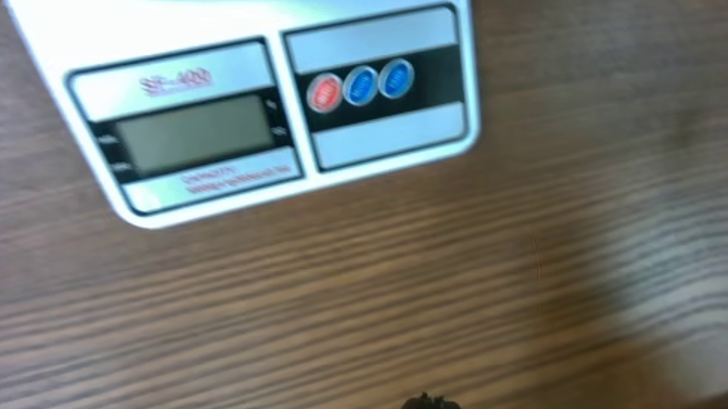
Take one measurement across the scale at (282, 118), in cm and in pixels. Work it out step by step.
Actual size ≈ 15.6 cm
Edges: (58, 106), (480, 106)
Size in pixels = 480 − 58 = 422 px
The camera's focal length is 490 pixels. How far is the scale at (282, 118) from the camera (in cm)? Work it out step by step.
Depth = focal length × actual size / size in pixels = 490 × 15.6 / 422 = 18.1 cm
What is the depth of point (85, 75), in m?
0.162
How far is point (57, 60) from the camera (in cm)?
15.8
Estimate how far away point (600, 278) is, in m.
0.284
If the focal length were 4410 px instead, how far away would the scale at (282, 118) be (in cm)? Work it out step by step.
Depth = focal length × actual size / size in pixels = 4410 × 15.6 / 422 = 163.0 cm
